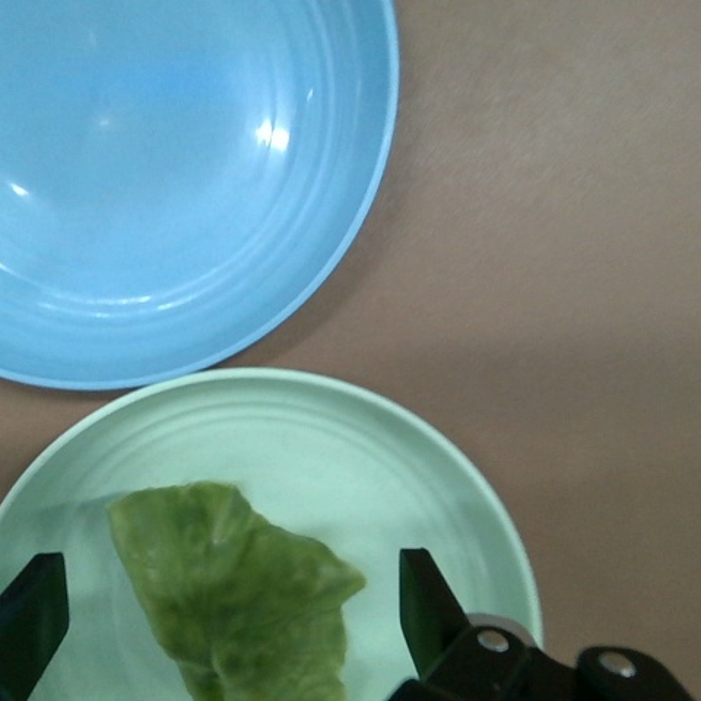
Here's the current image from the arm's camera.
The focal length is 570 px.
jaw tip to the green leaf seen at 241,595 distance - 0.043 metres
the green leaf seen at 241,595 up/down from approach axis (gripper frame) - down 0.029 metres
